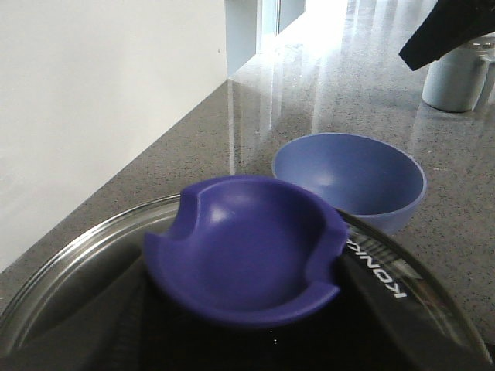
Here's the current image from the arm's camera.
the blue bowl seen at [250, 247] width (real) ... 5.5 cm
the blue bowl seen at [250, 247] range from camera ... 12.4 cm
